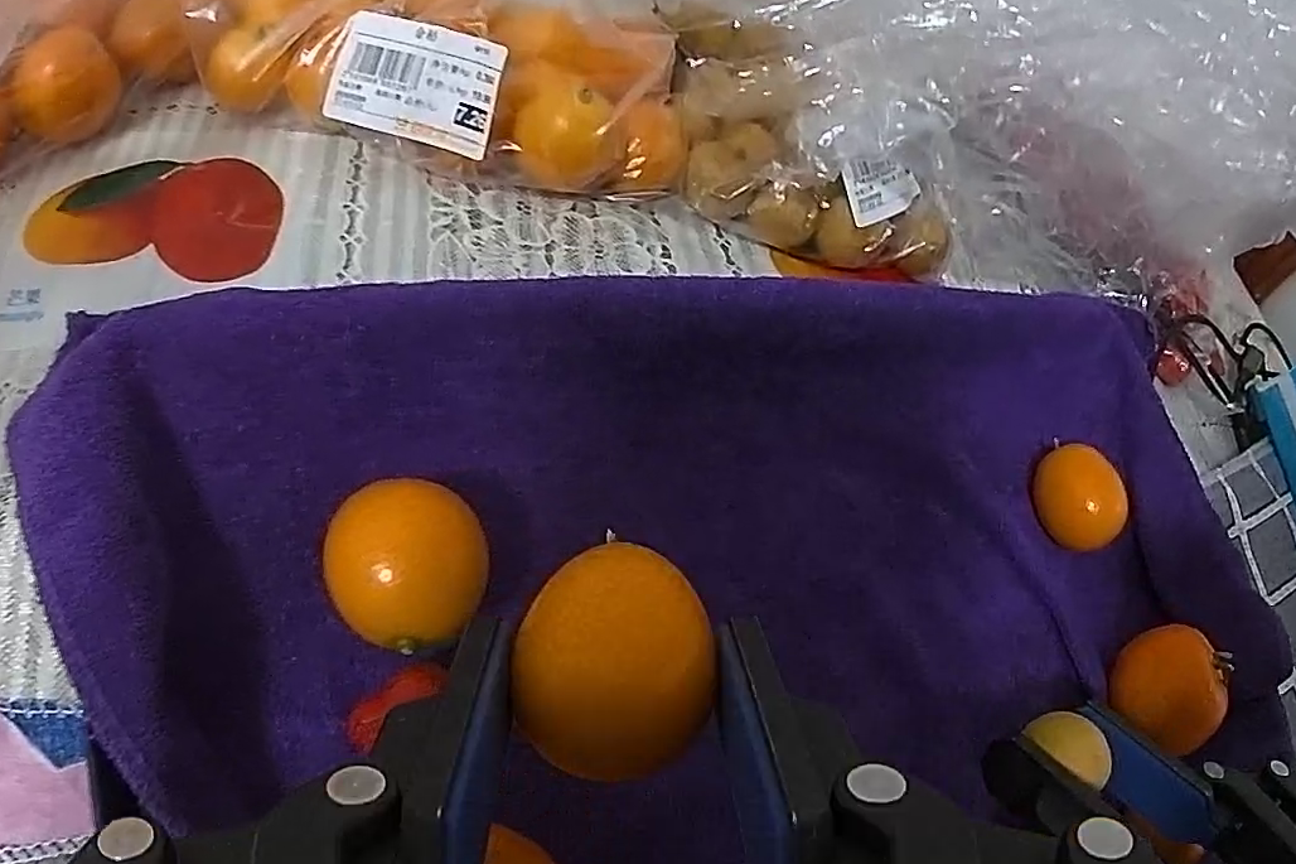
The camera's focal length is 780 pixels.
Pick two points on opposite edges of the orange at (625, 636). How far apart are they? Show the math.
Actual size ≈ 3.6 cm
Opposite edges: (578, 777), (654, 551)
Size in pixels = √((654 − 578)² + (777 − 551)²) = 238 px
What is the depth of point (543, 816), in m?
0.150
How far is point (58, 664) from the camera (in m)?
0.135
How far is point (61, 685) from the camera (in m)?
0.133
